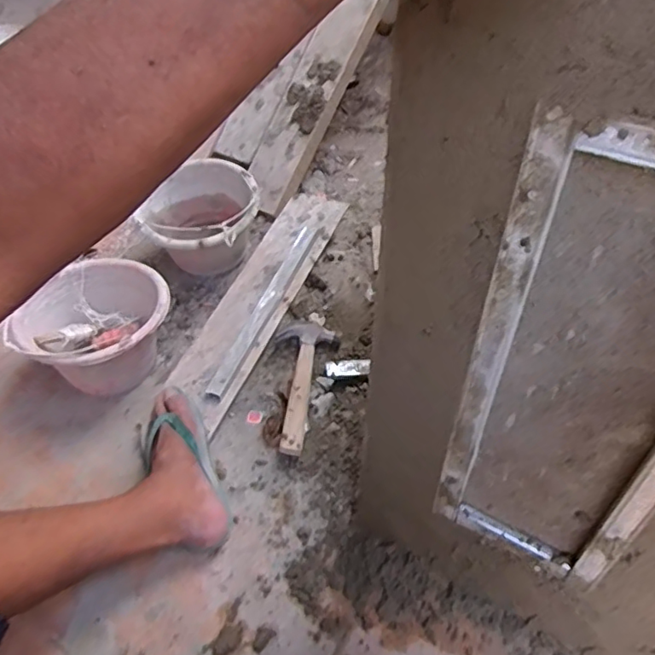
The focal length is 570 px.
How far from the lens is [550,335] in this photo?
19.60 inches

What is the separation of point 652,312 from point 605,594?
1.276 ft

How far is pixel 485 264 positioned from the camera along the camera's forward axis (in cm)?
47.1

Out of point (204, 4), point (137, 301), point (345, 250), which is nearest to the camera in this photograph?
point (204, 4)

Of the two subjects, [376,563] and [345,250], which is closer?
[376,563]

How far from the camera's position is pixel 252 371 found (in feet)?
3.40

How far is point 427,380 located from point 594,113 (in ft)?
1.04

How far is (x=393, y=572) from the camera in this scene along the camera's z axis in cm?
81.4

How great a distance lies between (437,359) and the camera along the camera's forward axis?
573 mm

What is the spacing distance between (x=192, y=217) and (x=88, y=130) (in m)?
1.07

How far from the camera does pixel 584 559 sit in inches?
25.11

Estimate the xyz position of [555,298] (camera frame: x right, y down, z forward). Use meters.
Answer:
(0.189, -0.024, 0.473)

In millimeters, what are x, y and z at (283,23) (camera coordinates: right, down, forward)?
(-19, -130, 242)

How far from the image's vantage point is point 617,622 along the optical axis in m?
0.67

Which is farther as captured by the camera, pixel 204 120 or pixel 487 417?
pixel 487 417

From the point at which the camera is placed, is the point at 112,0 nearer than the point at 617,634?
Yes

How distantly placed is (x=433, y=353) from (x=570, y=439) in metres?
0.16

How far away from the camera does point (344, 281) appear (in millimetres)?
1142

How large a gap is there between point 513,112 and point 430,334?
0.23 m

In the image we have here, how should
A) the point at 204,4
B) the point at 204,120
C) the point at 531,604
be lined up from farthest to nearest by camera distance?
1. the point at 531,604
2. the point at 204,120
3. the point at 204,4

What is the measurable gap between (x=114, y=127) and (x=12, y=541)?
61.5 centimetres

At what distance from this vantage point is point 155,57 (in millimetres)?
229

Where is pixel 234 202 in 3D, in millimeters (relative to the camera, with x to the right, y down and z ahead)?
(-209, -280, 1275)
